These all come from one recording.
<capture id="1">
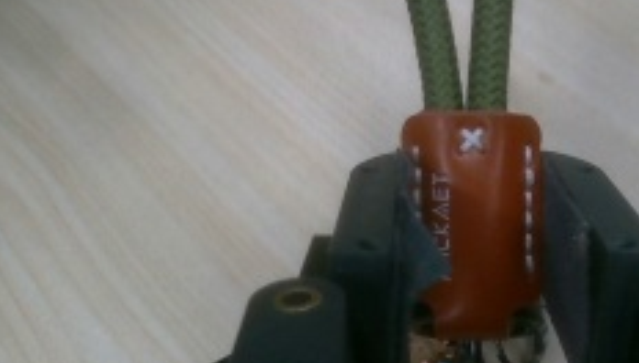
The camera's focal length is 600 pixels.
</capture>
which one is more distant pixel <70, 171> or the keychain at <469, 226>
pixel <70, 171>
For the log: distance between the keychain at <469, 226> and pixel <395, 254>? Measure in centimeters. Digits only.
1.8
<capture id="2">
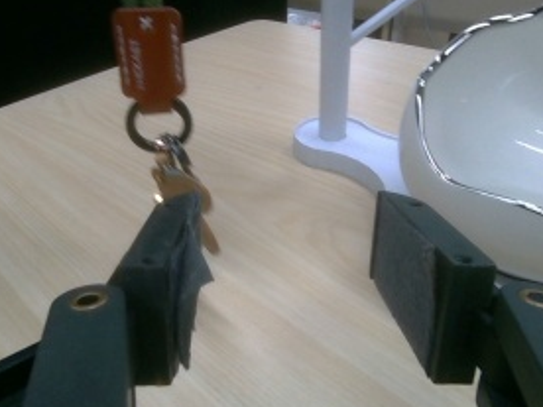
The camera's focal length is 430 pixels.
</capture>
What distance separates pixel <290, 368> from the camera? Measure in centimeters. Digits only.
18.7
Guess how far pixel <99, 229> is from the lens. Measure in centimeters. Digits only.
26.5
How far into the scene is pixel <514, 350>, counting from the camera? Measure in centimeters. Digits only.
6.4
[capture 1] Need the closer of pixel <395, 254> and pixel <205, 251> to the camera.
pixel <395, 254>
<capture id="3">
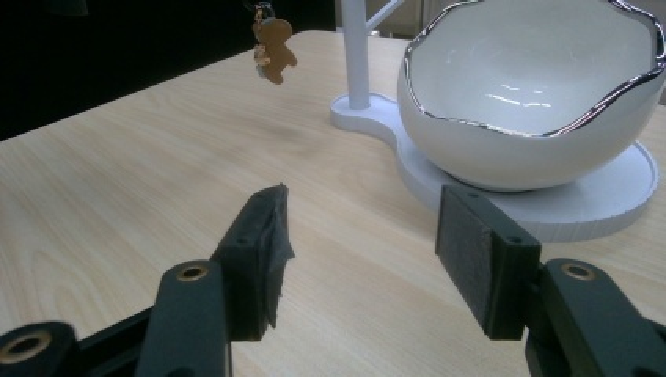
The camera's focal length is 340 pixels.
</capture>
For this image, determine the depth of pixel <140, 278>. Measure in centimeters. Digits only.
20.3
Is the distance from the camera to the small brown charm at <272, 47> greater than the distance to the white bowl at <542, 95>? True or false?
True.
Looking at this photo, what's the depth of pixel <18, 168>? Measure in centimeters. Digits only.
32.4
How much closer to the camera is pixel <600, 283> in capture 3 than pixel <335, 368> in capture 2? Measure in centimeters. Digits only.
12.5
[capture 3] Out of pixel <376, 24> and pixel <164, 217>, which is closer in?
pixel <164, 217>
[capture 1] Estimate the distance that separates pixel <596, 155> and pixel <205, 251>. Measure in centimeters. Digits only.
10.2
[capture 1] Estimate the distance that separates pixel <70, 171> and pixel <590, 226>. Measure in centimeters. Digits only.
15.4
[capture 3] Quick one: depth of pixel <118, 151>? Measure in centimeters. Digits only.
33.3
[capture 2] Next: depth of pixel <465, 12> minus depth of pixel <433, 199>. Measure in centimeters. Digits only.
128.8
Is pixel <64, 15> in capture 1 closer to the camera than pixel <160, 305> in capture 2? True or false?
False.
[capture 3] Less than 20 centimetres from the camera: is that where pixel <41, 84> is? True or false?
False.
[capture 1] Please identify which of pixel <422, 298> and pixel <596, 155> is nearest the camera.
pixel <422, 298>
